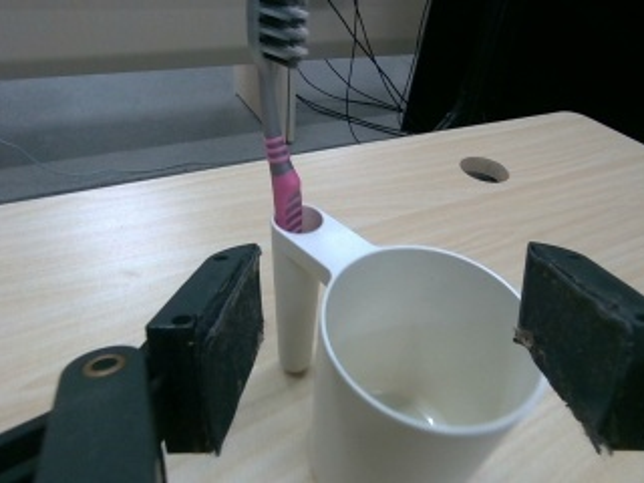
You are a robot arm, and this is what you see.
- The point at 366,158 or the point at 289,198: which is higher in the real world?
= point at 289,198
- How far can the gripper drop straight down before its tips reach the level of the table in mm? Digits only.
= 126
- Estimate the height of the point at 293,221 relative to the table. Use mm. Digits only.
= 100
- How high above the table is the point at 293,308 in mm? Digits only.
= 54
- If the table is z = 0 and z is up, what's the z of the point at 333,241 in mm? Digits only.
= 97
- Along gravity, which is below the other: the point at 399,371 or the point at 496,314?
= point at 399,371
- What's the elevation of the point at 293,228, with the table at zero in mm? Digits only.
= 97
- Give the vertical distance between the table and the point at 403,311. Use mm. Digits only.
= 66
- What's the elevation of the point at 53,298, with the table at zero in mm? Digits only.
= 0
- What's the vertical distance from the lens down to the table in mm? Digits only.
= 202
